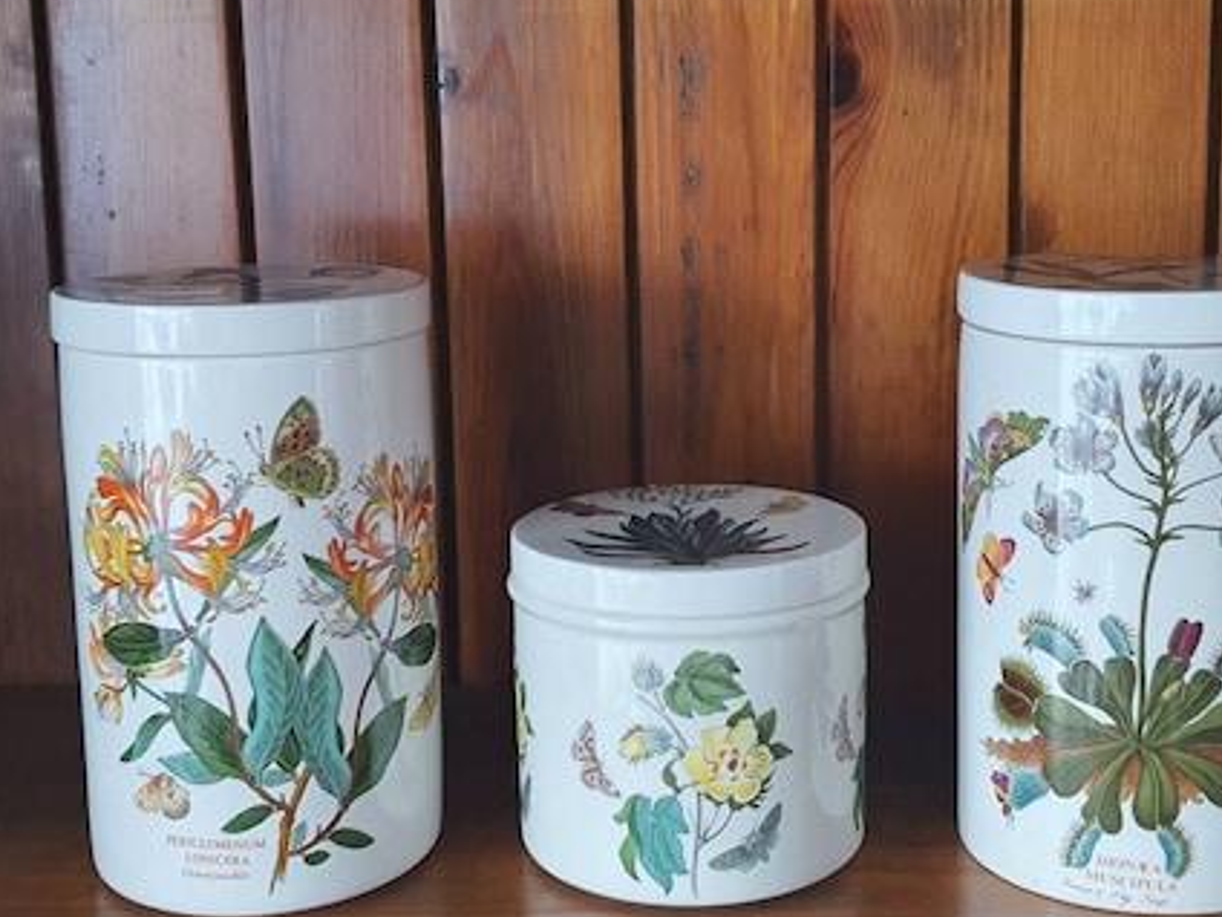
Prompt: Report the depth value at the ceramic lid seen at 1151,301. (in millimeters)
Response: Looks like 770 millimeters.

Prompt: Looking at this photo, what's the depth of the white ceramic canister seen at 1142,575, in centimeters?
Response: I'd say 78.2 centimeters.

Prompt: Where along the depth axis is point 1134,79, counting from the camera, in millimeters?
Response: Roughly 915 millimeters from the viewpoint.

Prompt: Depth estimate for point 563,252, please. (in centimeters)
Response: Looks like 93.2 centimeters.

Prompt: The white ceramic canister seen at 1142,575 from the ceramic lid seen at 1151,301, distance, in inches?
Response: Close to 3.0 inches.

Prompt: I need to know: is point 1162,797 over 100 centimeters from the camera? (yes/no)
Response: No.

